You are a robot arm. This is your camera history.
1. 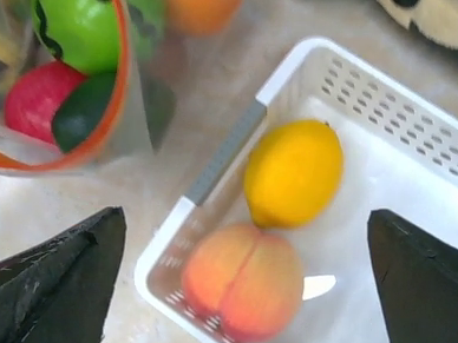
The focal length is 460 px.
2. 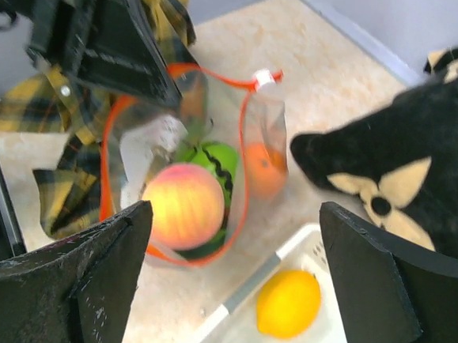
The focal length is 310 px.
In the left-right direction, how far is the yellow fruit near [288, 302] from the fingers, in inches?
right: 2.1
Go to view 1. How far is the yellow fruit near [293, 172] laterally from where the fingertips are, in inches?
right: 1.1
